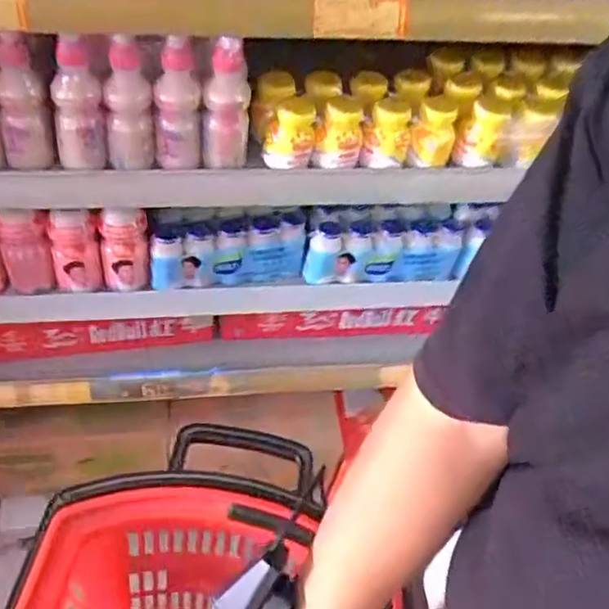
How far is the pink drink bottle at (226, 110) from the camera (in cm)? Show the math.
Edges: (226, 36), (226, 168)
Actual size: about 14.4 cm
Size in the image = 168 - 36 = 132 px
Focal length: about 630 px
Distance = focal length * actual size / size in the image = 630 * 14.4 / 132 = 68.7 cm
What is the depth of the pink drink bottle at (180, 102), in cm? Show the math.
Edges: (175, 35), (177, 170)
Actual size: about 14.3 cm
Size in the image = sqrt((177 - 175)^2 + (170 - 35)^2) = 135 px
Distance = focal length * actual size / size in the image = 630 * 14.3 / 135 = 66.7 cm
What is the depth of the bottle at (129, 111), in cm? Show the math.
Edges: (124, 35), (131, 170)
Actual size: about 13.9 cm
Size in the image = sqrt((131 - 124)^2 + (170 - 35)^2) = 135 px
Distance = focal length * actual size / size in the image = 630 * 13.9 / 135 = 64.9 cm
